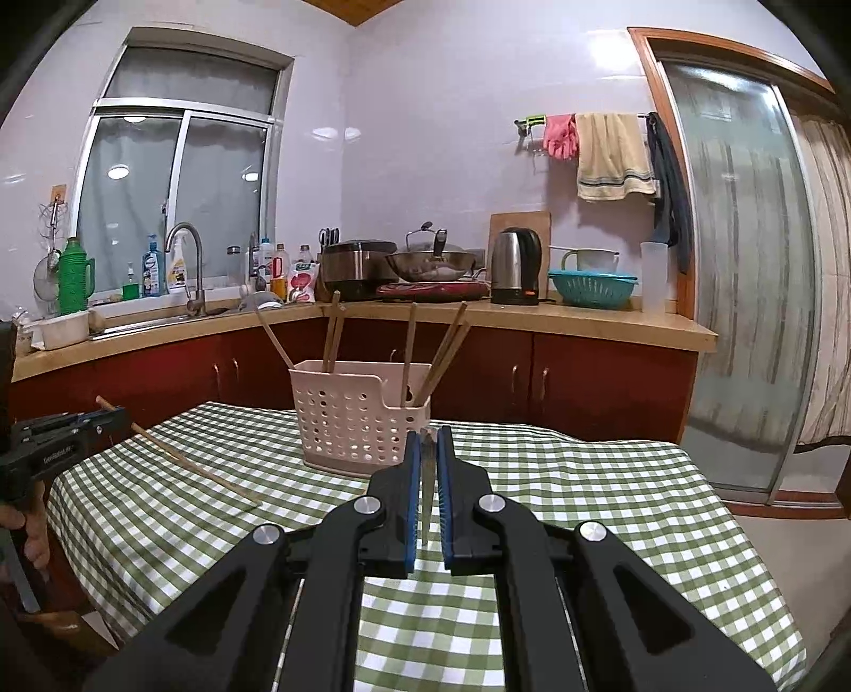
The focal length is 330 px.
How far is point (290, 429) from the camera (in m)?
0.553
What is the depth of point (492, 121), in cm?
113.0
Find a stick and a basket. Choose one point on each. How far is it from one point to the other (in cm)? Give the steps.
Stick: at (243, 493), depth ≈ 35.1 cm
Basket: at (350, 431), depth ≈ 40.2 cm
Gap across the image ≈ 16.4 cm
Depth gap = 40.2 − 35.1 = 5.1 cm
Straight-line distance = √(gap across the image² + depth gap²) = √(16.4² + 5.1²) = 17.2 cm
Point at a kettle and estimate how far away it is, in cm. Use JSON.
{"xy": [515, 255], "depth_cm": 87.7}
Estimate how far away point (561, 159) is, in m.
0.919
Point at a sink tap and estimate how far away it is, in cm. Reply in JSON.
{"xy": [196, 306], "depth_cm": 103.7}
